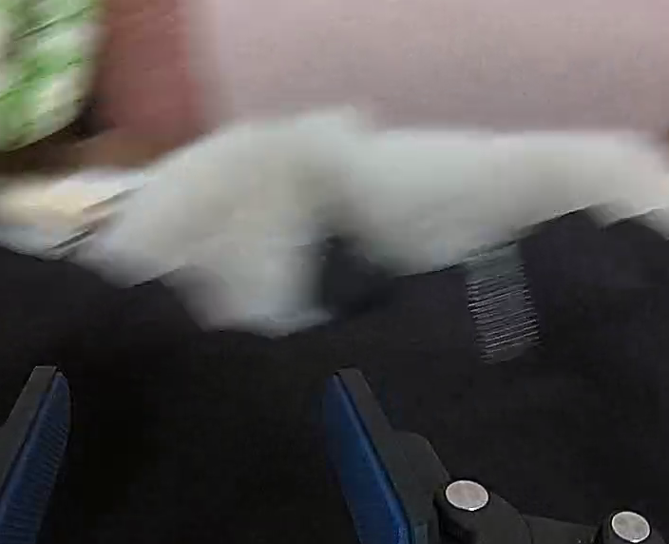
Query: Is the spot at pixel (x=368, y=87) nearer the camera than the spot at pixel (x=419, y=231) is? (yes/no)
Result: No
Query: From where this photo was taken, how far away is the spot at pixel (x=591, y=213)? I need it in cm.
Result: 23.5
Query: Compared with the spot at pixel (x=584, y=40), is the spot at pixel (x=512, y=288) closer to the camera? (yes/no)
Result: Yes
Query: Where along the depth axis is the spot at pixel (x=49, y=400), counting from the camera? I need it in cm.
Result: 9.4
